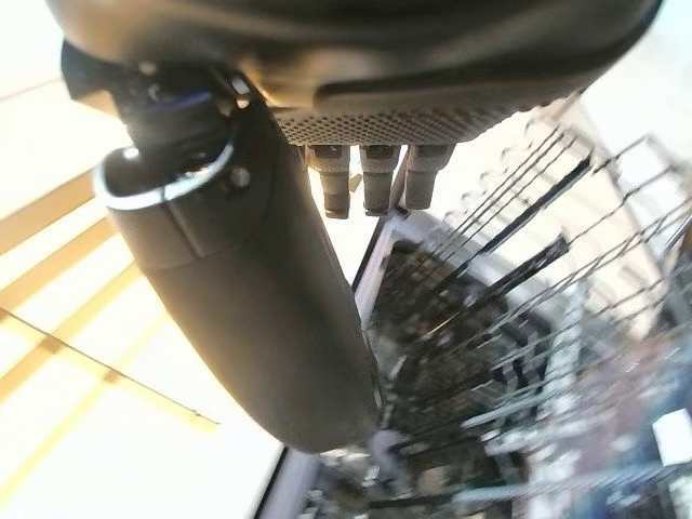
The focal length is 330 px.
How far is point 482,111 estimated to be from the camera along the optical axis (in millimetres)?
62

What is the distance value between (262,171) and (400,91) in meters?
0.026

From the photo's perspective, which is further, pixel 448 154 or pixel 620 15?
pixel 448 154

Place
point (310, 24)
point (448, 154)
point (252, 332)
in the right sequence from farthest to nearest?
point (448, 154), point (252, 332), point (310, 24)

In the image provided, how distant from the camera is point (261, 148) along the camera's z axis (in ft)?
0.175

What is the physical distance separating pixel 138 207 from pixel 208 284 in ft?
0.055

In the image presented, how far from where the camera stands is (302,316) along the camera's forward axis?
69mm

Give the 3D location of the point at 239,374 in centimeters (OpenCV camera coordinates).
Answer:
(-2.4, 2.4, 7.4)

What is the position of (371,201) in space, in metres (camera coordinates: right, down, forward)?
(0.013, -0.036, 0.171)

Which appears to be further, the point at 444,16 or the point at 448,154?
the point at 448,154

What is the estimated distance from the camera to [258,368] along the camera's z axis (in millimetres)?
73

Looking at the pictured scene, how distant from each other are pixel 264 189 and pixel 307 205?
0.012m

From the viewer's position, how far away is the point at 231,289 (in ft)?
0.199

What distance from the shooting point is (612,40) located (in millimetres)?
46

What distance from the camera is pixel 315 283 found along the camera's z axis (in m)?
0.069

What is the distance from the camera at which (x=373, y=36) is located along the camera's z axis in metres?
0.042

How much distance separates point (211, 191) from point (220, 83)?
15mm

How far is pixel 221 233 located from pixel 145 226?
12 millimetres

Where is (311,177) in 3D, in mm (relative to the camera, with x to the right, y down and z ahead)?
(-16, -45, 158)

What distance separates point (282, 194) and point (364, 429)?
74 mm

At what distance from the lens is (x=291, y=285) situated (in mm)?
65

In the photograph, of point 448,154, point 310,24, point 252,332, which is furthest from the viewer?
point 448,154
